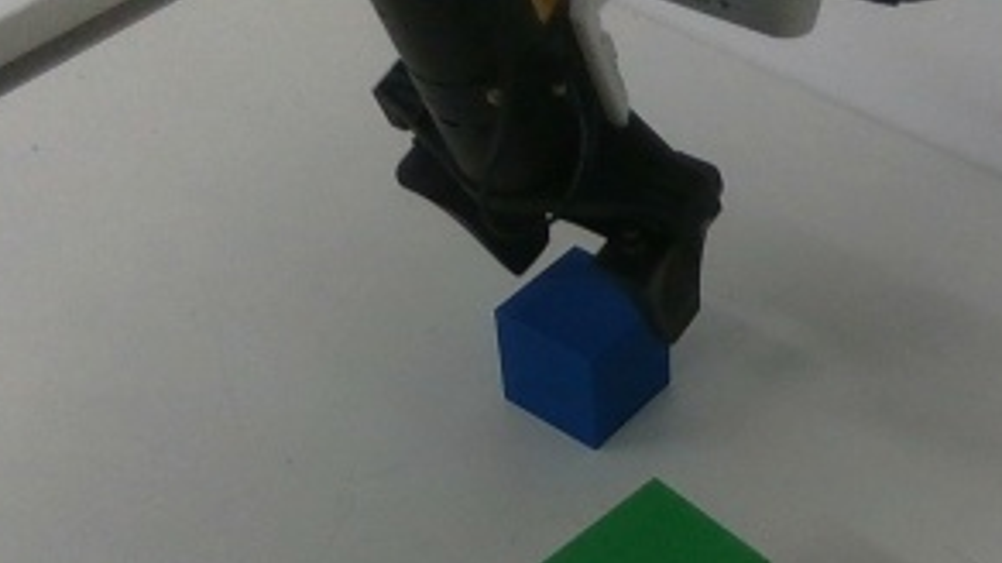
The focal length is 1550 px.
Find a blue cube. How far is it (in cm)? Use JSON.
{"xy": [581, 348], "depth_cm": 57.5}
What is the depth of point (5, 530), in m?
0.59
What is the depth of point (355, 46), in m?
0.80
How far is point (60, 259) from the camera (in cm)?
69.8
